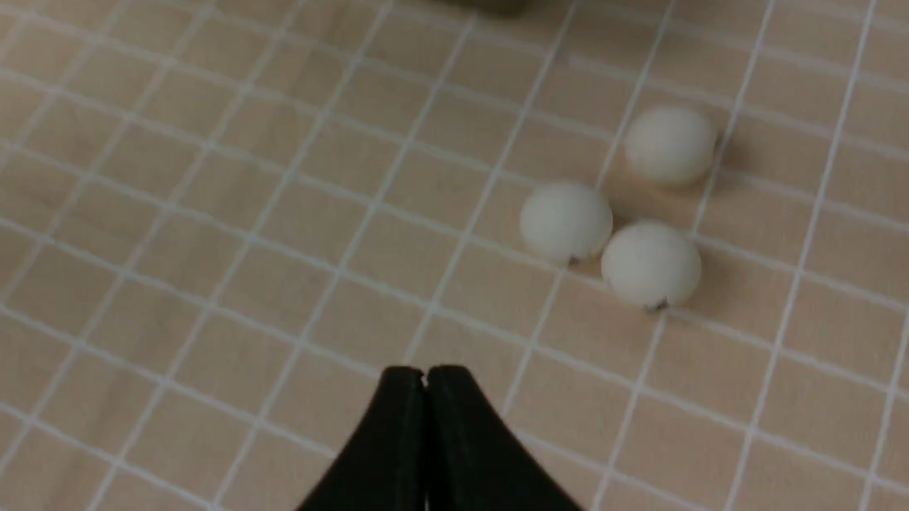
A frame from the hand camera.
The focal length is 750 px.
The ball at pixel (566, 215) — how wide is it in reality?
roughly 4 cm
